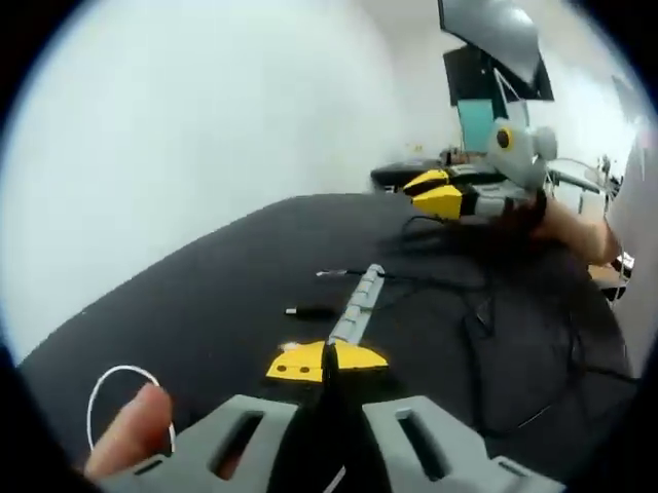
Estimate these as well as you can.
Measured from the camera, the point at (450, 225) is 0.305m away.
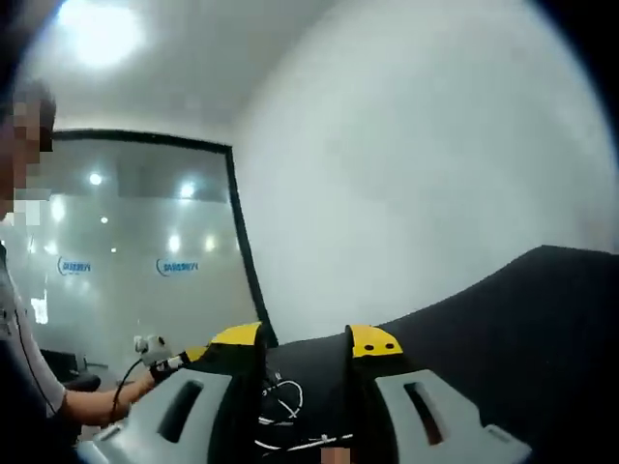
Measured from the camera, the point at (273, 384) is 0.328m away.
